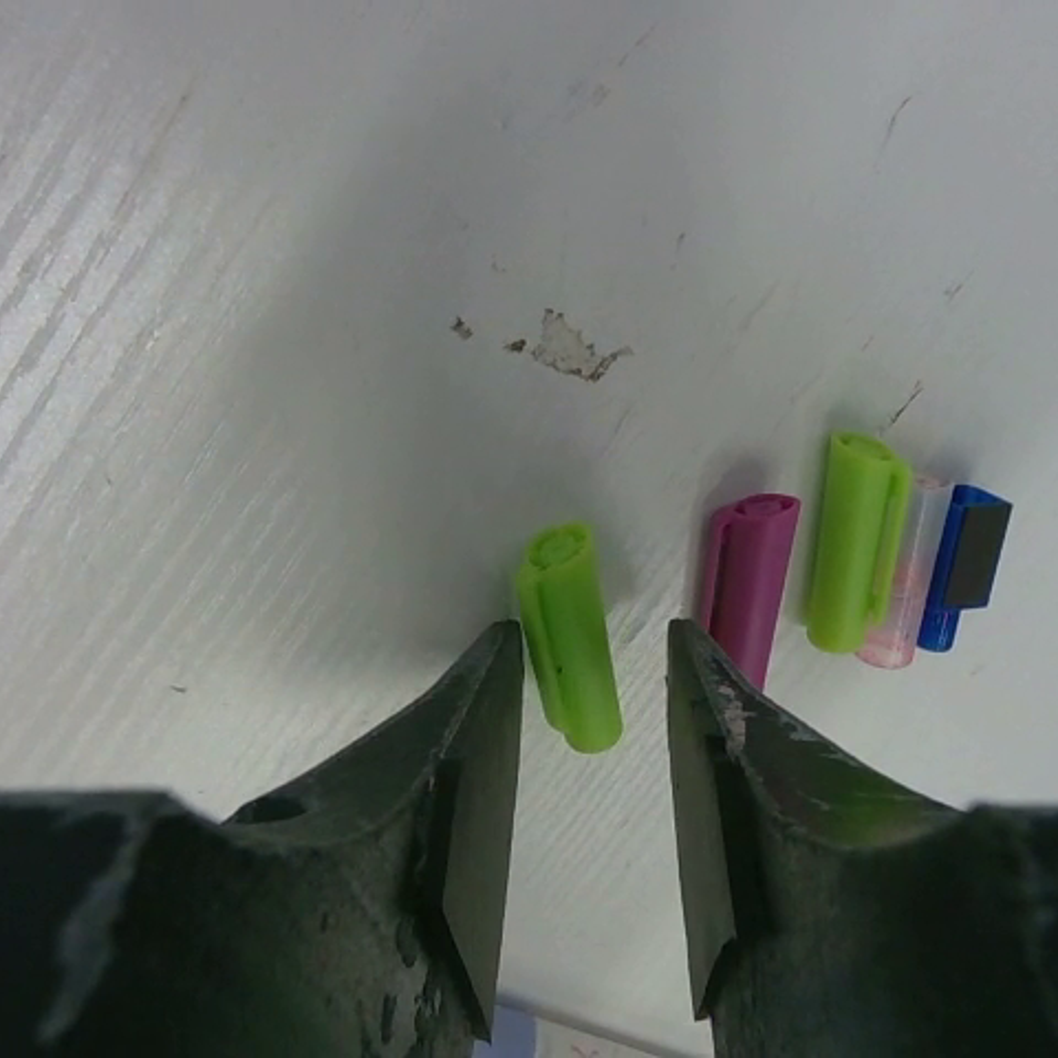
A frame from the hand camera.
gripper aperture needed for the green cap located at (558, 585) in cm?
1.3

